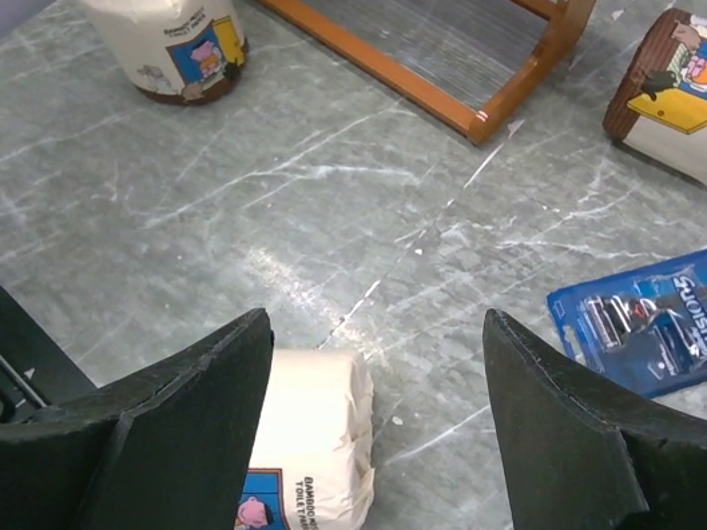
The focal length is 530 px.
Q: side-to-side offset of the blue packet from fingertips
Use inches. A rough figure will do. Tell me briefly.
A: It comes to 9 in to the right.
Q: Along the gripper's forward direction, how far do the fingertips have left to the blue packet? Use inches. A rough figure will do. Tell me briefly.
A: That'd be 6 in.
